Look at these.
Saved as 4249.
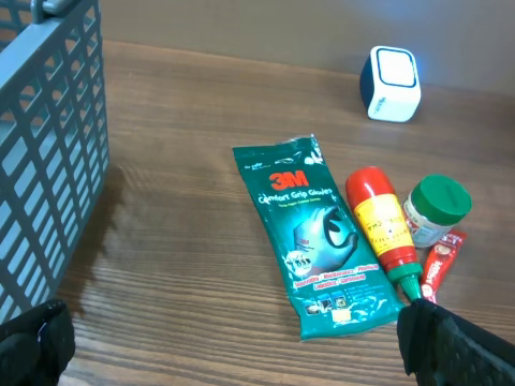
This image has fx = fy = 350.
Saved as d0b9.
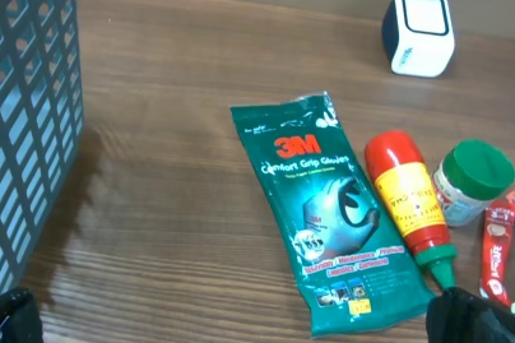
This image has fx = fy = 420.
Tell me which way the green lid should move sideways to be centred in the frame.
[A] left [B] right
A

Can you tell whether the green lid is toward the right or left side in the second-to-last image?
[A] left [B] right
B

